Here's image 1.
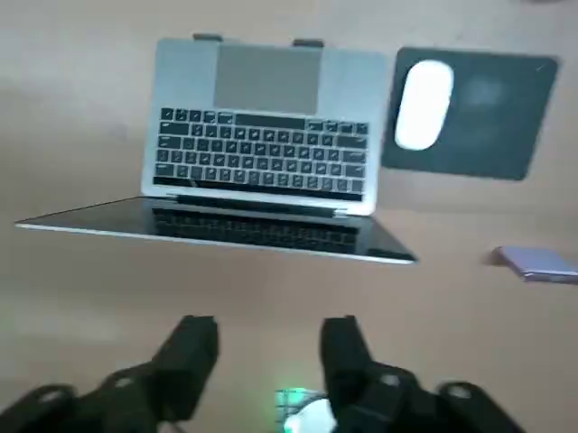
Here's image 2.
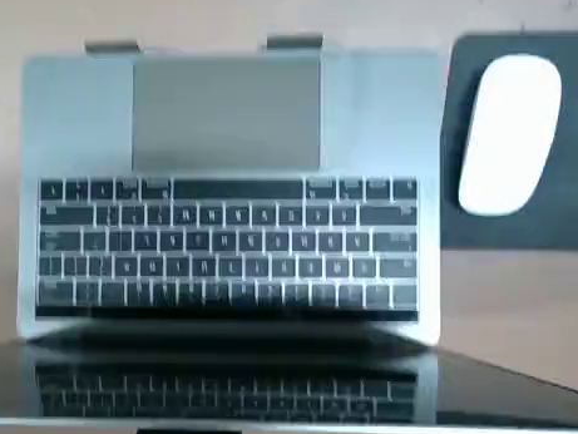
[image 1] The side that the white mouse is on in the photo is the right.
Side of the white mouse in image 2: right.
